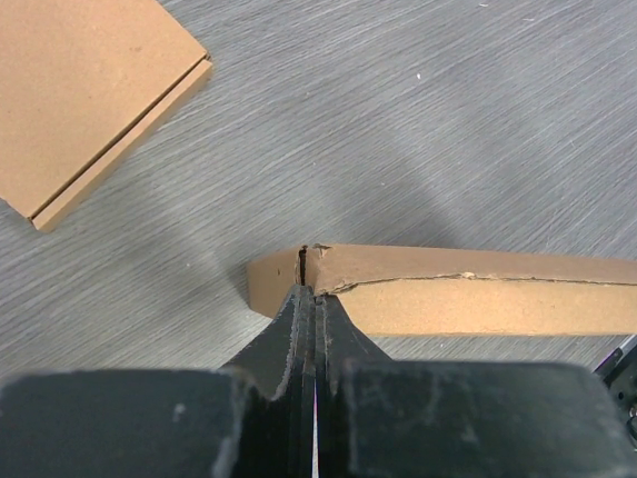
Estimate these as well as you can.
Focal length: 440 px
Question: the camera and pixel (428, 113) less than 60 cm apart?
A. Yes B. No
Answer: A. Yes

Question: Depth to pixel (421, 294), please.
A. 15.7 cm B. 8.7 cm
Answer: A. 15.7 cm

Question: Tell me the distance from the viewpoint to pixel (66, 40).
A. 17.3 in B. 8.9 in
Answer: B. 8.9 in

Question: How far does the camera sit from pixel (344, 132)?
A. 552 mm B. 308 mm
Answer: B. 308 mm

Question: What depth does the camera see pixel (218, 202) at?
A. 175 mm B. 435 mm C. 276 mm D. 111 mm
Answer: C. 276 mm

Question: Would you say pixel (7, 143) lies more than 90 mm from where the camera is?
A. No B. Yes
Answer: B. Yes

